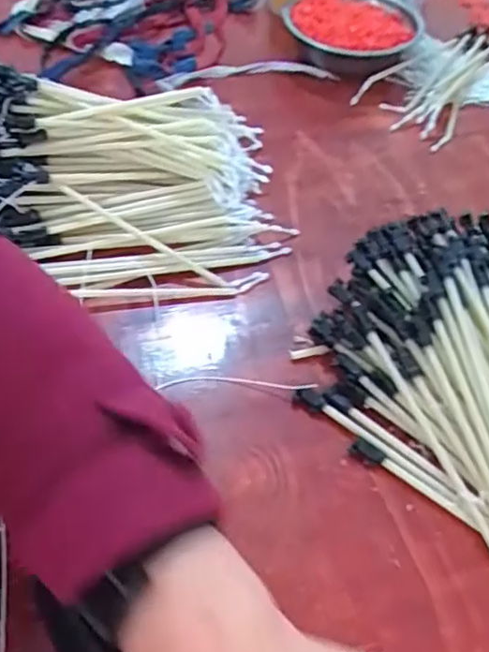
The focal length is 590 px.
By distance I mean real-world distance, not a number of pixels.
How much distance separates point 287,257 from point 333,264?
0.04 metres

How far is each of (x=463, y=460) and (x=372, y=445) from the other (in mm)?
59

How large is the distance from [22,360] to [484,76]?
2.216ft

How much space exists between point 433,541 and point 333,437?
92mm

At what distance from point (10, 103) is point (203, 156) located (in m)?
0.16

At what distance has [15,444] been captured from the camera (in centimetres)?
23.4

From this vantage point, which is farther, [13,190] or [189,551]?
[13,190]

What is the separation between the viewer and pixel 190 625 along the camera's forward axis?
210 mm

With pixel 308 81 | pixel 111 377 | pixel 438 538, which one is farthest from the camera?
pixel 308 81

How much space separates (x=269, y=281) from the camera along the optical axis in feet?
1.66

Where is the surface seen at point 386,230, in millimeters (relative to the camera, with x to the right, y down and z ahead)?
(114, -76, 483)

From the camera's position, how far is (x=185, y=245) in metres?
0.52

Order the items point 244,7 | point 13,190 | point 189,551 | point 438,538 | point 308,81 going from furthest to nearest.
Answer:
1. point 244,7
2. point 308,81
3. point 13,190
4. point 438,538
5. point 189,551

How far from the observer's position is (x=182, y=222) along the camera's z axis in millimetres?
520

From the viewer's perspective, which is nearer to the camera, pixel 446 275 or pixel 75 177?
pixel 446 275

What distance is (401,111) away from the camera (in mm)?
673

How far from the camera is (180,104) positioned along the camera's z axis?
55.9cm

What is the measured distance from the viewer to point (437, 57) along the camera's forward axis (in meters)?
0.74

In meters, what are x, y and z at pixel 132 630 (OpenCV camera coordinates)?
(-0.041, 0.112, 0.215)

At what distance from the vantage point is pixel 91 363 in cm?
25.1

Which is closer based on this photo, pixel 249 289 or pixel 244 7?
pixel 249 289

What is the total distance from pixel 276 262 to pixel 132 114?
0.587ft

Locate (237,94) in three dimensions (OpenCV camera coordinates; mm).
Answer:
(-8, -266, 691)
